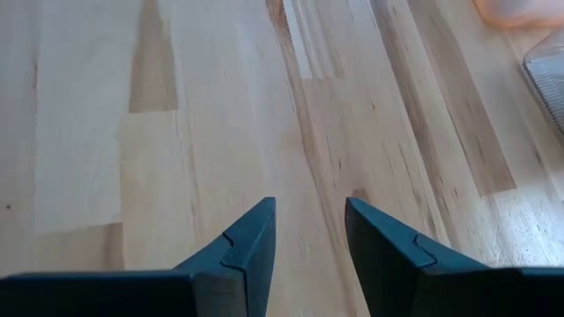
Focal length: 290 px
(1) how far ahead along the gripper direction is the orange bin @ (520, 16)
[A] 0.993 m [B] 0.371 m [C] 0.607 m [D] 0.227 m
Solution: [D] 0.227 m
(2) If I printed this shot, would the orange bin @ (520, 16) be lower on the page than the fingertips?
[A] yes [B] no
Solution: [B] no
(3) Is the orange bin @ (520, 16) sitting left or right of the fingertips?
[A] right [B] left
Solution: [A] right
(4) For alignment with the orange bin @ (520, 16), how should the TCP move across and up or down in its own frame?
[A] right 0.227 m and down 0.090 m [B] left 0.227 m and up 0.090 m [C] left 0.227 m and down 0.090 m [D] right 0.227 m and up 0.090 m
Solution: [D] right 0.227 m and up 0.090 m
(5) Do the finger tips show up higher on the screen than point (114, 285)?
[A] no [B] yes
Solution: [B] yes
